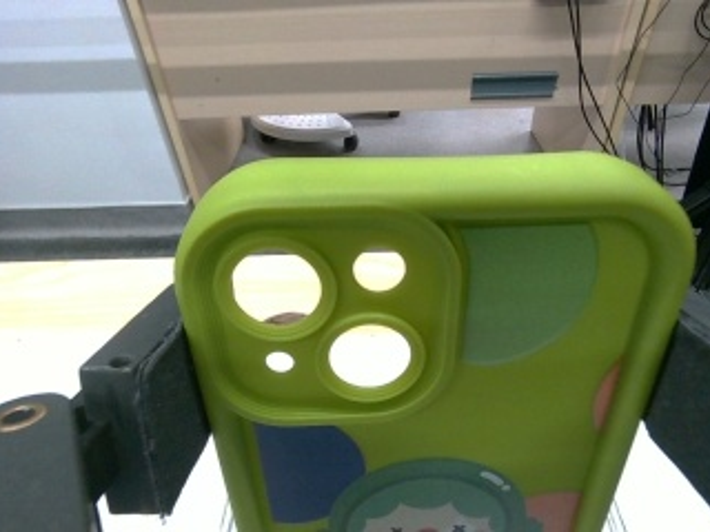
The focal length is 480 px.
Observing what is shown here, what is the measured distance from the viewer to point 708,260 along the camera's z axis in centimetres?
108.8

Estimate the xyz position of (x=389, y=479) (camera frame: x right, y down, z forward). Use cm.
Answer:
(0.7, 4.0, 8.9)

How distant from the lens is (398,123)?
77.65 inches

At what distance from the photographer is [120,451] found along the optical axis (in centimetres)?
6.9

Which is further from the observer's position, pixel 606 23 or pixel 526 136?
pixel 526 136

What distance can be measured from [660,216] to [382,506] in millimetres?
70

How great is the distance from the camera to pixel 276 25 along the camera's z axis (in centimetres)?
114.1

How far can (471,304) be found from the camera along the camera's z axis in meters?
0.074

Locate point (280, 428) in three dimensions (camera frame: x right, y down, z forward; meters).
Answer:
(-0.013, 0.028, 0.085)

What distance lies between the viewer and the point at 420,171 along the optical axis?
0.224 feet

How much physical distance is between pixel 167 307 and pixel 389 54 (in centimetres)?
121.0

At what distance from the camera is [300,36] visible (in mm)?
1152

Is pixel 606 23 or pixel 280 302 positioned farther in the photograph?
pixel 606 23

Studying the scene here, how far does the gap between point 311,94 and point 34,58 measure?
2.194 ft

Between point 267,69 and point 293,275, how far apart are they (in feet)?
3.346

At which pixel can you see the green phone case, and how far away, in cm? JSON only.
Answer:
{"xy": [431, 366], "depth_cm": 7.7}

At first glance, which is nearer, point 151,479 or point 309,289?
point 151,479

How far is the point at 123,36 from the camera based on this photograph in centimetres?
115.6
